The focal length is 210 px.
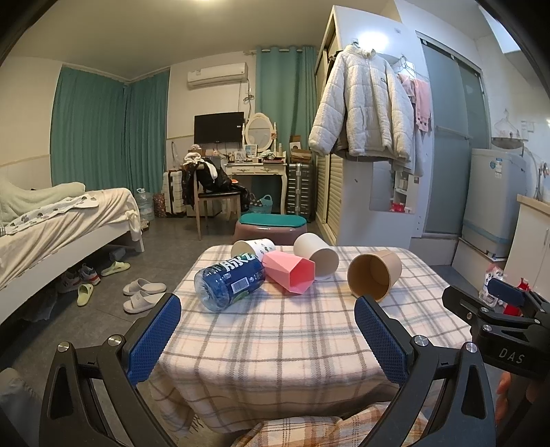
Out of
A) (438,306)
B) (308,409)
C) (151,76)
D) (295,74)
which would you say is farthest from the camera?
(151,76)

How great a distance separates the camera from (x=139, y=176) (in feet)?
10.120

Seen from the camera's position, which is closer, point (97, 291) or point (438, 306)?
point (438, 306)

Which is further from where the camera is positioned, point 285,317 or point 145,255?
point 145,255

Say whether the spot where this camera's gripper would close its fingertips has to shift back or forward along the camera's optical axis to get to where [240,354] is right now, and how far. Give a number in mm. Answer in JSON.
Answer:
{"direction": "forward", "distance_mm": 109}

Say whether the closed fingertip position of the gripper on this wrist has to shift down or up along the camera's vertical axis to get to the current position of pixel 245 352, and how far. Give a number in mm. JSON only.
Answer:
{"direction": "down", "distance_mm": 116}

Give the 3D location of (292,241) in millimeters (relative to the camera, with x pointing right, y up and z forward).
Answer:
(107, -24, 895)

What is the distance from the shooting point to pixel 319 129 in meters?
0.976

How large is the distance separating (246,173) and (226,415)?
244.0 centimetres

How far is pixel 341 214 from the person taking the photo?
135.1cm

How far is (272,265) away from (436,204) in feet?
5.366

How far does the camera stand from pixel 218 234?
7.090 ft

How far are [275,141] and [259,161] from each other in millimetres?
431

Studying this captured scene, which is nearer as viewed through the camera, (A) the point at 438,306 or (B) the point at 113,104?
(A) the point at 438,306

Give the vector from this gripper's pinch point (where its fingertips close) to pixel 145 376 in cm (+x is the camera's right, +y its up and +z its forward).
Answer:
(-4.9, -2.3, -6.9)

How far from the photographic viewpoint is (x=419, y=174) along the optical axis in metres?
1.134

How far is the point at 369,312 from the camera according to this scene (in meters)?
0.089

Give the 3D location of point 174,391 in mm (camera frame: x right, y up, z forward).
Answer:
(-136, -229, 228)

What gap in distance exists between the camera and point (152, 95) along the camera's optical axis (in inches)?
102.12

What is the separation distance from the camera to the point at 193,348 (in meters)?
0.243

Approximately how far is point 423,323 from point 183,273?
1.431 m

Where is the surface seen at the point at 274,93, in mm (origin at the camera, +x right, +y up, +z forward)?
(98, 1948, 2420)

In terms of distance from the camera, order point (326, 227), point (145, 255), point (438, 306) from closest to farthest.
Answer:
1. point (438, 306)
2. point (145, 255)
3. point (326, 227)

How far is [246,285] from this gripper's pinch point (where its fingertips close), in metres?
0.211

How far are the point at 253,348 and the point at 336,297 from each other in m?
0.178

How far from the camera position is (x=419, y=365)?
49mm

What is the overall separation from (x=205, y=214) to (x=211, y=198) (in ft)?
1.946
